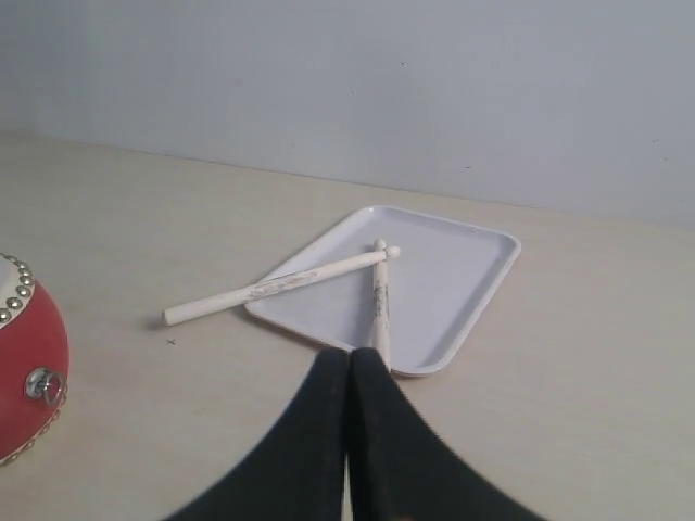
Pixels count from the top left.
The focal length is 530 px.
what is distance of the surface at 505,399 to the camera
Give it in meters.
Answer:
0.380 meters.
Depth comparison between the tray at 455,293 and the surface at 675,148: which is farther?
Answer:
The surface at 675,148.
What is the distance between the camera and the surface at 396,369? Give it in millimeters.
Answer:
398 millimeters.
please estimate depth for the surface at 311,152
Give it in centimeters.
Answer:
73.9 centimeters.
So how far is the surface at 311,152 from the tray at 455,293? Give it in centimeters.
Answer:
33.4 centimeters.
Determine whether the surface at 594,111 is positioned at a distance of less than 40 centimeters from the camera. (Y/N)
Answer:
N.
